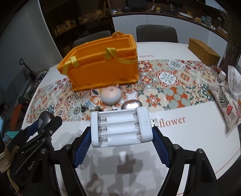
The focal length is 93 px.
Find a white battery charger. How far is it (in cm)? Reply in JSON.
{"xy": [120, 129], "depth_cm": 11.1}
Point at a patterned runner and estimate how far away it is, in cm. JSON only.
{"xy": [169, 78], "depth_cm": 34.1}
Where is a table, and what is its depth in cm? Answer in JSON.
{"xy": [195, 143], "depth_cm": 19.2}
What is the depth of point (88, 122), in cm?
29.0
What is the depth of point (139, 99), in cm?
30.8
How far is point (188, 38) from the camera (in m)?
0.83
